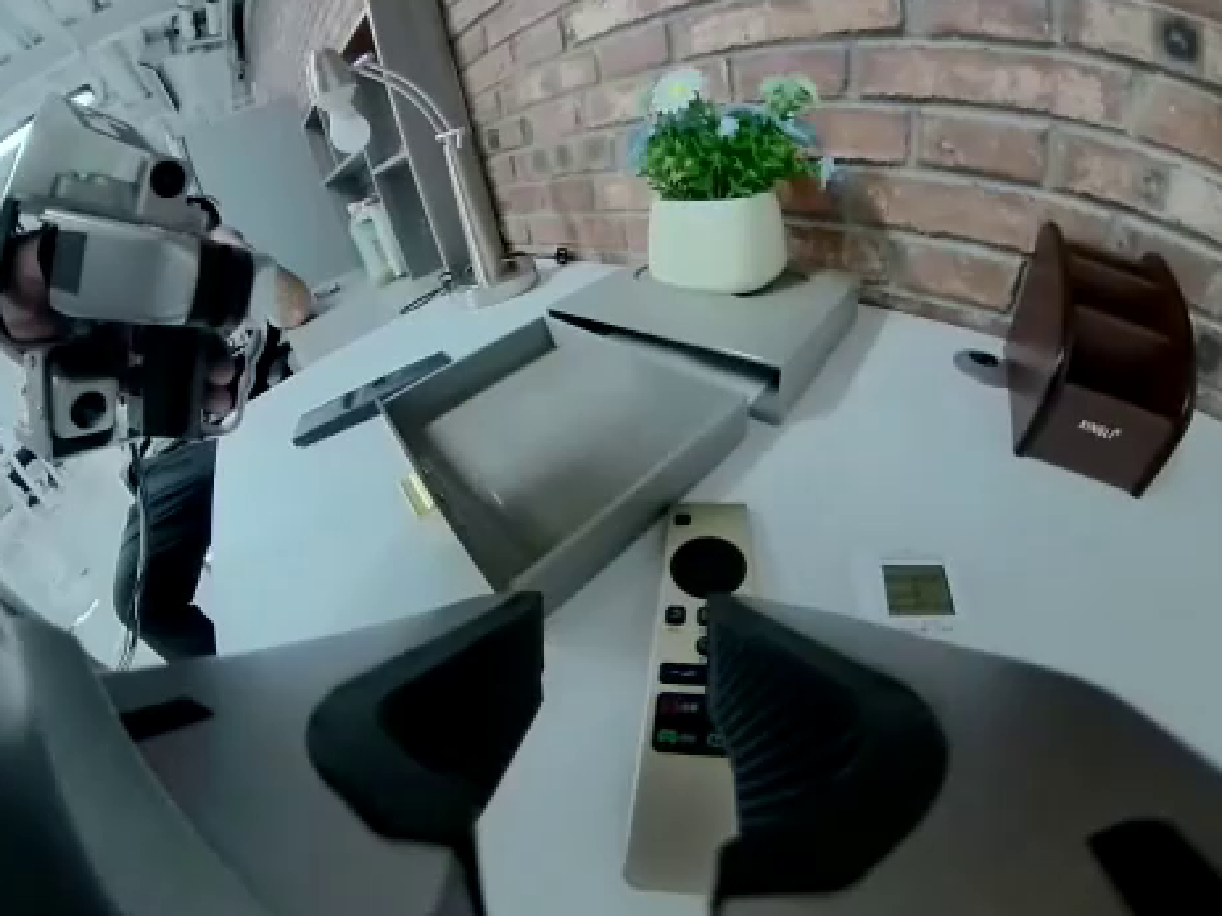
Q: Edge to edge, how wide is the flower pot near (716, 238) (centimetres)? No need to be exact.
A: About 7 cm
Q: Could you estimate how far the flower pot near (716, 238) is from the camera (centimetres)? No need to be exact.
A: About 31 cm
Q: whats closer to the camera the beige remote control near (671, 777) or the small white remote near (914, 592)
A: The beige remote control
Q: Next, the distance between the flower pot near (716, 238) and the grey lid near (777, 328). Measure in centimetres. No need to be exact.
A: About 10 cm
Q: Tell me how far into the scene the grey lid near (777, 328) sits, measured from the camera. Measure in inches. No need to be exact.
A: About 11 in
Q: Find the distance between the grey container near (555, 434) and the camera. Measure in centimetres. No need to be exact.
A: About 29 cm
